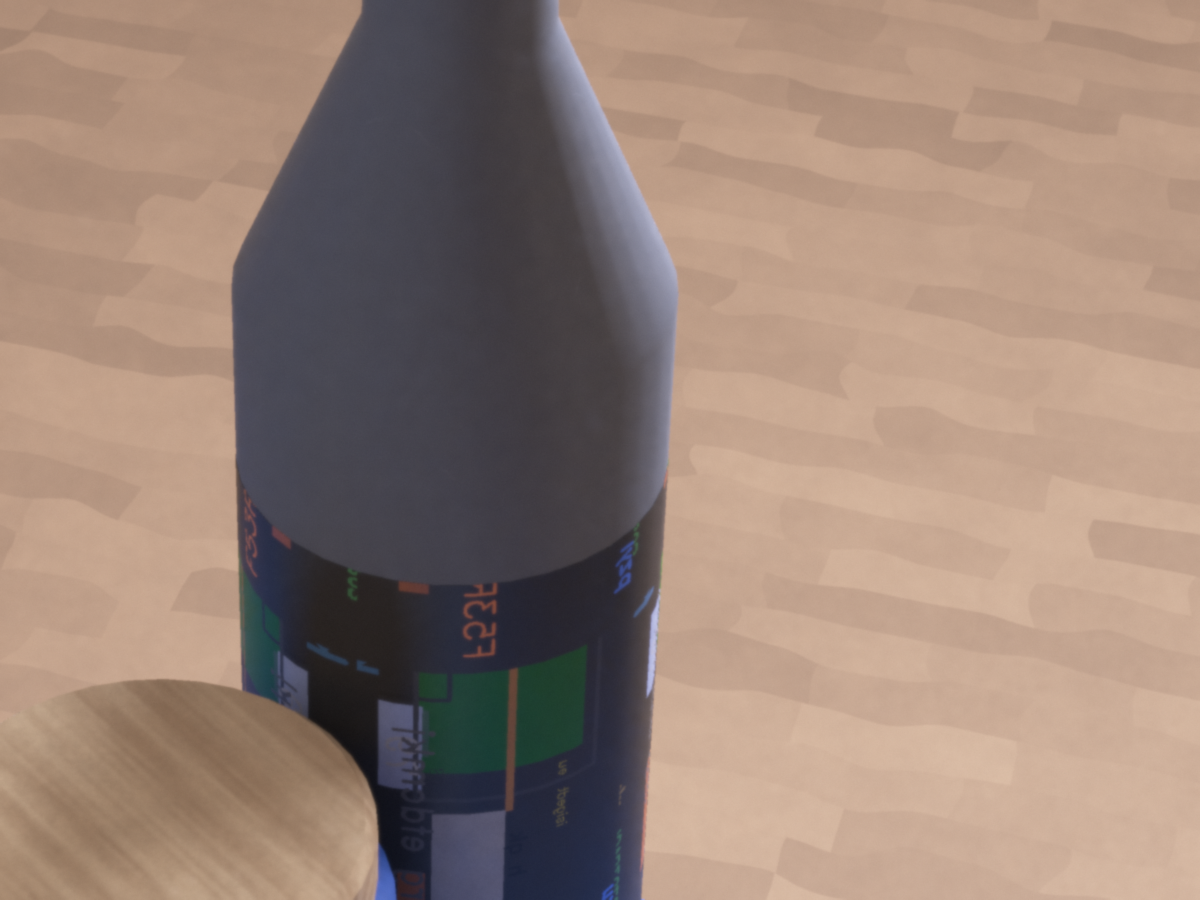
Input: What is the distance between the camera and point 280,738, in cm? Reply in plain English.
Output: It's 62.7 cm away.
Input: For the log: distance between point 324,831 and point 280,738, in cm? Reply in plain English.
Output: It comes to 2.5 cm.
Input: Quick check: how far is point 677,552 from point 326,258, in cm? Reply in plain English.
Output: Best guess: 152.9 cm.
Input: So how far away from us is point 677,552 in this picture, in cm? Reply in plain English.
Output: I'd estimate 211.6 cm.
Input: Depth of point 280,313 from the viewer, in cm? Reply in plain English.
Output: Approximately 60.1 cm.
